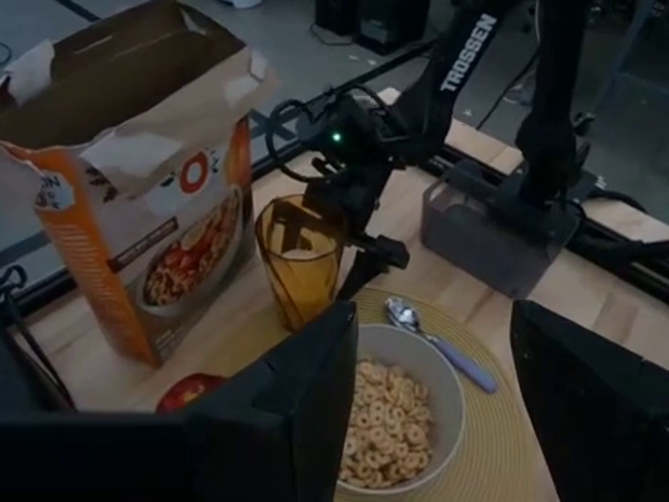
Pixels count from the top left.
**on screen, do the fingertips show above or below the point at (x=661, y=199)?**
below

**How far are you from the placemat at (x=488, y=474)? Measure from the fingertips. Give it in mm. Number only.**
448

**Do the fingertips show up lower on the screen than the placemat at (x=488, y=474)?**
no

